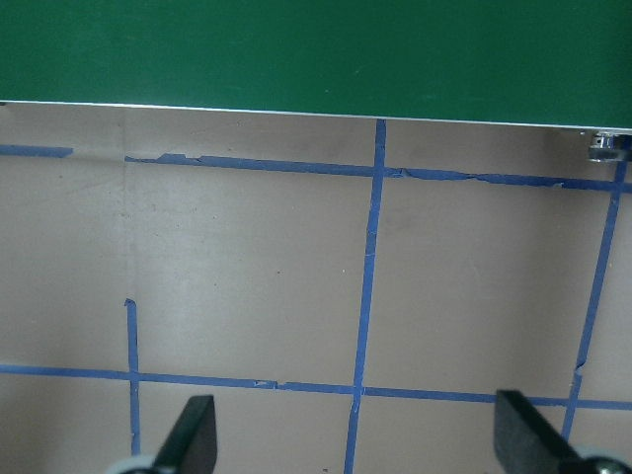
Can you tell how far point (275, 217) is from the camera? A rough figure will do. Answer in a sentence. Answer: Point (275, 217) lies at roughly 18 inches from the camera.
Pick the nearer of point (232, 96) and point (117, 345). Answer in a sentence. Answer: Out of point (232, 96) and point (117, 345), closest to the camera is point (232, 96).
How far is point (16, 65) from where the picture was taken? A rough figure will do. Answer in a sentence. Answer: The estimated depth of point (16, 65) from the camera is 14 inches.
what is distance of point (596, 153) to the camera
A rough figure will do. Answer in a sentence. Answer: Relative to the camera, point (596, 153) sits at a depth of 16 inches.
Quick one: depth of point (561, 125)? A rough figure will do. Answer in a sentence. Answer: Point (561, 125) is at a depth of 14 inches.
